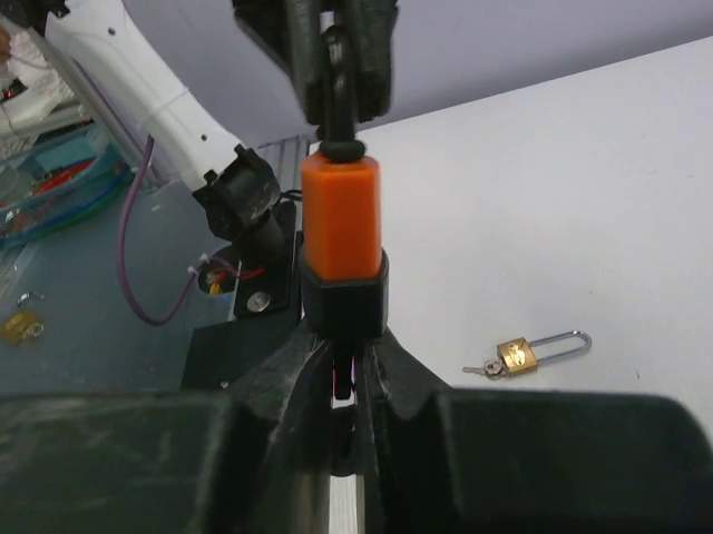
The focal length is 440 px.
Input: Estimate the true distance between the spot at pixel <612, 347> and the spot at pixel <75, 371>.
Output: roughly 60.0 cm
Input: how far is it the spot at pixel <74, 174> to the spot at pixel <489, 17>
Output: roughly 82.7 cm
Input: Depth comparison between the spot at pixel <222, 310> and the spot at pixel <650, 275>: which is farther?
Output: the spot at pixel <222, 310>
